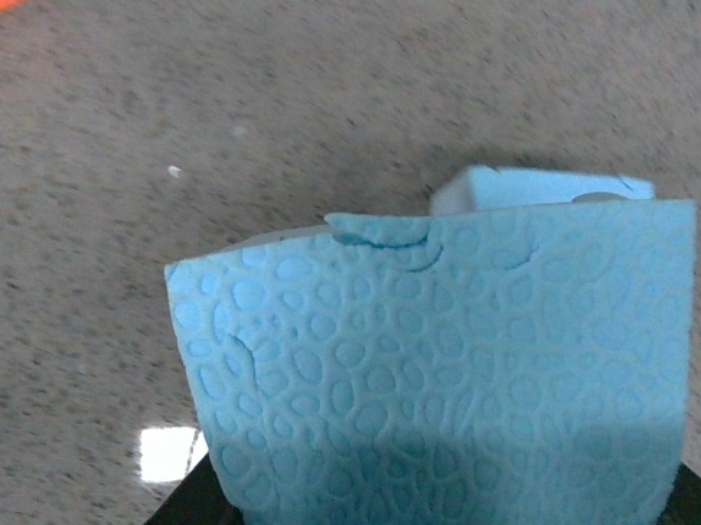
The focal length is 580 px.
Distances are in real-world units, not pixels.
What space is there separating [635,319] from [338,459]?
38 mm

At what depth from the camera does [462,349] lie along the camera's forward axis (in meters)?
0.065

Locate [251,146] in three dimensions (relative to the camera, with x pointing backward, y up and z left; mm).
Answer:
(-229, 45, 38)

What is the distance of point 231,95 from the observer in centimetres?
22.9

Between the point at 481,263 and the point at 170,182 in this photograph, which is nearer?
the point at 481,263

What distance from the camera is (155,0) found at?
0.753 feet

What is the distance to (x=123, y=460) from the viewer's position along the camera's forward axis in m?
0.215

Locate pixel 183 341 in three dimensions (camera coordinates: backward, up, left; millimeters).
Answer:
(-66, -9, 19)

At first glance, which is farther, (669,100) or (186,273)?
(669,100)

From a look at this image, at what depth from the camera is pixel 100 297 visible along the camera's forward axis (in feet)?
0.714

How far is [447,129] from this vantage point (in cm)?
23.7

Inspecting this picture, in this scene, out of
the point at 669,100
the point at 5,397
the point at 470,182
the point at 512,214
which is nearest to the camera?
the point at 512,214

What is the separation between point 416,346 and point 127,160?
189 mm

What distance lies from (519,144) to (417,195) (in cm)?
4.9

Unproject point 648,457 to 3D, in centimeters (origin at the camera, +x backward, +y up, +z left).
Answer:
(-6.7, -2.4, -3.6)

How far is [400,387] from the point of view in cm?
6.5

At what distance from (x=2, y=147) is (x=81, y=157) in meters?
0.028

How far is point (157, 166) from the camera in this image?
0.224m

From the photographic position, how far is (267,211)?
0.227 metres

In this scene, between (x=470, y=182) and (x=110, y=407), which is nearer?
(x=470, y=182)

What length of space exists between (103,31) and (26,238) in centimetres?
8.4

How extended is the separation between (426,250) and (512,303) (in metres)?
0.012

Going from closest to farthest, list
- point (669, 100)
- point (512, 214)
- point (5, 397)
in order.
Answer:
point (512, 214) → point (5, 397) → point (669, 100)
